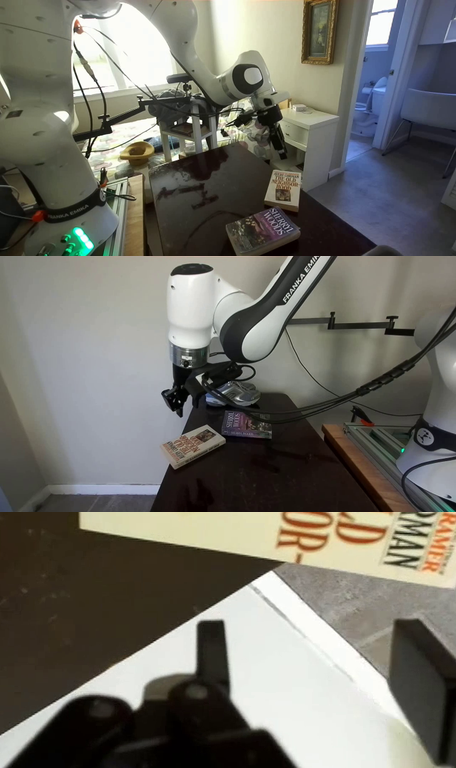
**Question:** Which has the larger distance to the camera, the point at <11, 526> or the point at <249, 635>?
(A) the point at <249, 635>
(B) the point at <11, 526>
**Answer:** A

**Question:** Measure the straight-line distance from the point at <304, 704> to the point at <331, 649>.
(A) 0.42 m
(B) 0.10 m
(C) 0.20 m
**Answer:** C

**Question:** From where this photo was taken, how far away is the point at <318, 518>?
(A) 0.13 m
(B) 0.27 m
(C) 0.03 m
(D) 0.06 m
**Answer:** B

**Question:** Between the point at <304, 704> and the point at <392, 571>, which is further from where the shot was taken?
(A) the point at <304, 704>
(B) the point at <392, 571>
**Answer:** A

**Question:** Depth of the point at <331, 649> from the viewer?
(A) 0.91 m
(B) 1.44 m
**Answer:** B

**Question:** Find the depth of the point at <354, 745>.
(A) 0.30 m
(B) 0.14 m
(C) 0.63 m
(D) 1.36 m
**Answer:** D

